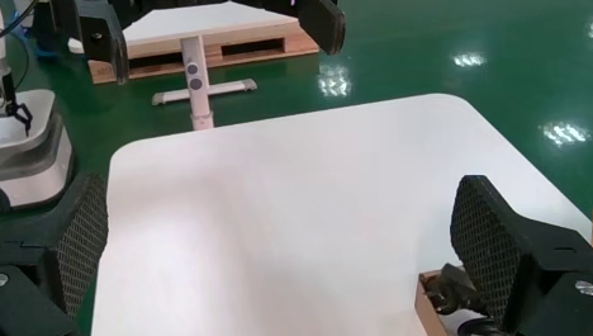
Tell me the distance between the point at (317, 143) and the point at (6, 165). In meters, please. 1.290 meters
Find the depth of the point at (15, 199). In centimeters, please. 177.6 centimeters
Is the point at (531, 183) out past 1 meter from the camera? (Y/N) N
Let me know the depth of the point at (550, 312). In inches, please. 3.8 inches
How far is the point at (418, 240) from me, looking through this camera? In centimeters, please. 67.8 centimeters
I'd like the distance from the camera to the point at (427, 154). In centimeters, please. 83.2 centimeters
